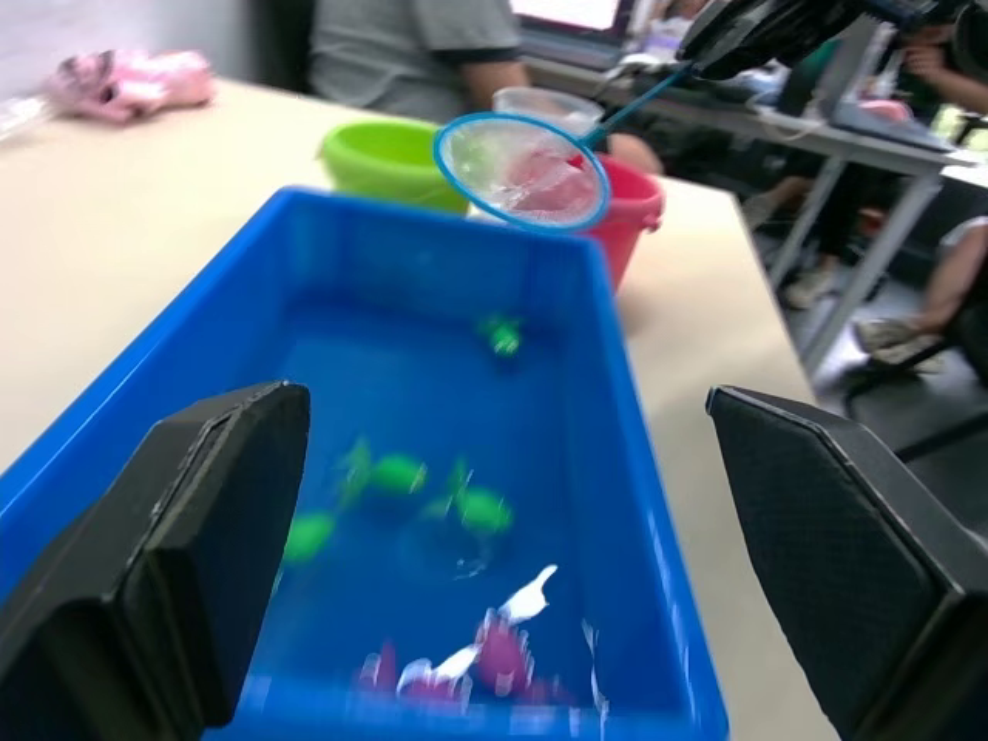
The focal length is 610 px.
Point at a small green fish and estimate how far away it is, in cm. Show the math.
Location: (317, 525)
Endpoints: (302, 561), (316, 514)
Span in the image = √((316 − 302)² + (561 − 514)²) = 49 px
Real span ≈ 1.9 cm
Depth = focal length × real span / span in the image = 610 × 1.9 / 49 = 23.7 cm
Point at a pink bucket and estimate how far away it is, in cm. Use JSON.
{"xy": [636, 209], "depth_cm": 34.8}
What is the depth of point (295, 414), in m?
0.094
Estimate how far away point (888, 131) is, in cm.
118.0
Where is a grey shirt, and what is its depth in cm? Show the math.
Location: (386, 54)
Endpoints: (312, 60), (497, 60)
Span in the image = 497 − 312 = 185 px
Real span ≈ 30.2 cm
Depth = focal length × real span / span in the image = 610 × 30.2 / 185 = 99.6 cm
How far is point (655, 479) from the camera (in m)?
0.201
